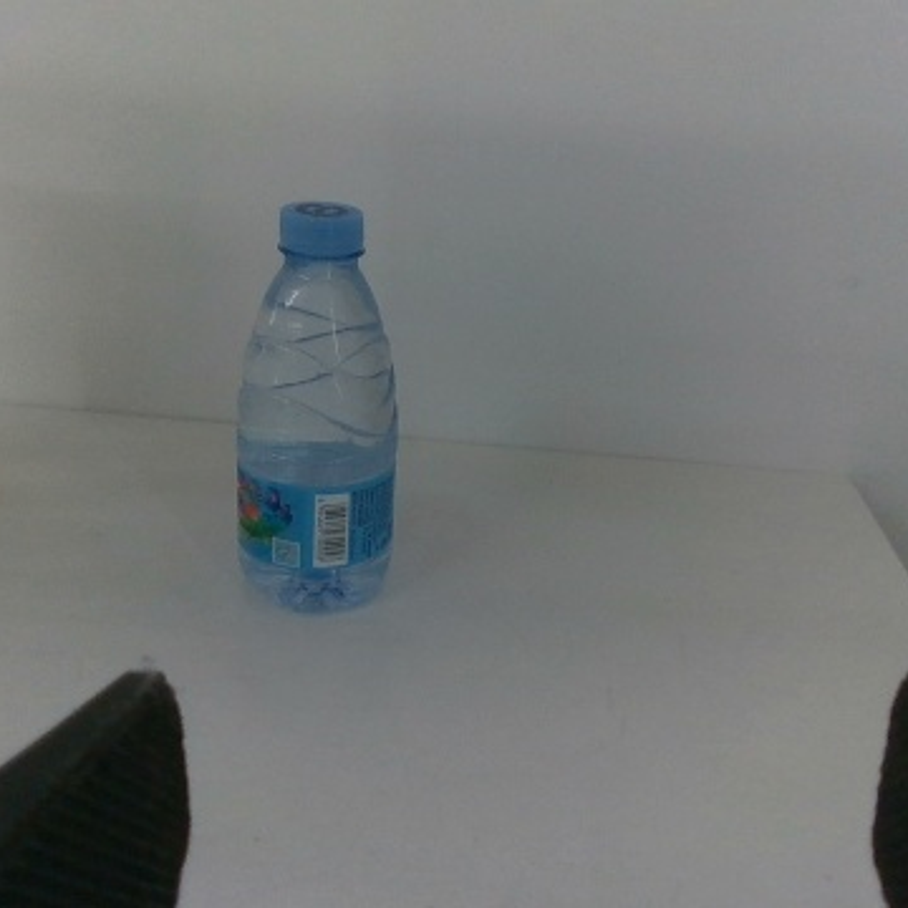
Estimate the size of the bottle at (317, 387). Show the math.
True size ≈ 16.8 cm
Endpoints: (317, 203), (317, 611)
Size in pixels = 611 - 203 = 408 px
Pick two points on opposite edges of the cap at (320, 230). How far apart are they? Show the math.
True size ≈ 3.0 cm
Endpoints: (281, 230), (361, 230)
Size in pixels = 361 - 281 = 80 px
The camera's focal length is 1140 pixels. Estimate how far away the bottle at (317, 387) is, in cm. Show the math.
Distance from the camera = focal length * true size / size in pixels = 1140 * 16.8 / 408 = 46.9 cm
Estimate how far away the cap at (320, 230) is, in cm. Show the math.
Distance from the camera = focal length * true size / size in pixels = 1140 * 3.0 / 80 = 42.8 cm
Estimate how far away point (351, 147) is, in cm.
59.2
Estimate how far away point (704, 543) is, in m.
0.576
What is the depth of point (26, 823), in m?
0.085
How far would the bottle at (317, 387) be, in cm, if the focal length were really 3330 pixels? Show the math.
Distance from the camera = focal length * true size / size in pixels = 3330 * 16.8 / 408 = 137.1 cm
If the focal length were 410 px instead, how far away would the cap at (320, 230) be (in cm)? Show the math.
Distance from the camera = focal length * true size / size in pixels = 410 * 3.0 / 80 = 15.4 cm
